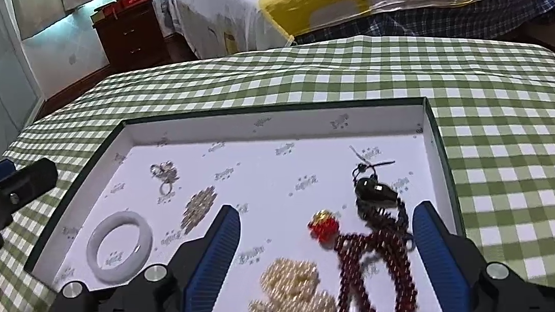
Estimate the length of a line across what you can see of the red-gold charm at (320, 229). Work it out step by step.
Actual size ≈ 2.1 cm
Edges: (313, 238), (334, 215)
Size in pixels = sqrt((334 - 313)^2 + (238 - 215)^2) = 31 px
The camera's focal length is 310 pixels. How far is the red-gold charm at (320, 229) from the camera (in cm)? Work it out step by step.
Distance from the camera = focal length * actual size / size in pixels = 310 * 2.1 / 31 = 21.0 cm
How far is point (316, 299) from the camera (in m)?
0.15
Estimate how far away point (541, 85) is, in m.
0.30
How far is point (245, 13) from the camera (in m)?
0.55
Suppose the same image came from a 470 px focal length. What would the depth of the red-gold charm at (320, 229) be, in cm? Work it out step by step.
Distance from the camera = focal length * actual size / size in pixels = 470 * 2.1 / 31 = 31.8 cm
